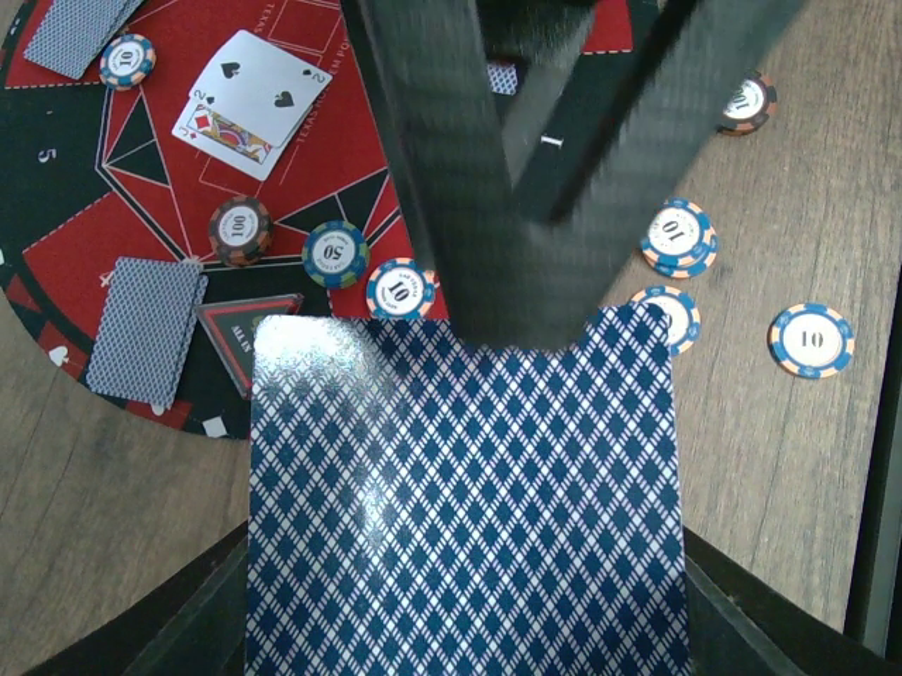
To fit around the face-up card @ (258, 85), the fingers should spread 6.0 cm.
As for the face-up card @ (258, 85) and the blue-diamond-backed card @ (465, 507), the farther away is the face-up card.
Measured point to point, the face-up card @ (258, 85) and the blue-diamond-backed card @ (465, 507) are 37.9 cm apart.
